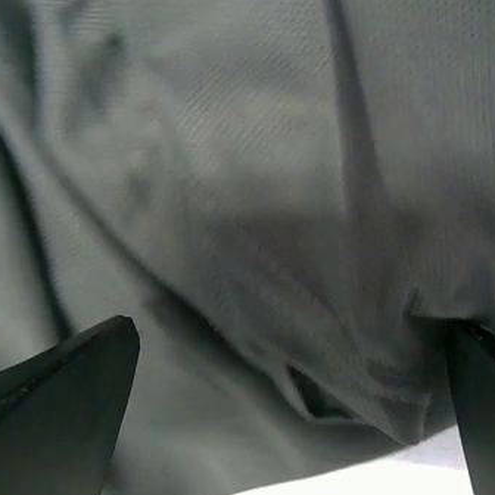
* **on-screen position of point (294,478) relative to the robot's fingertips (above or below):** Below.
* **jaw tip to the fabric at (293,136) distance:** 5.2 cm.
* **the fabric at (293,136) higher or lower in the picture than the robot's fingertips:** Higher.
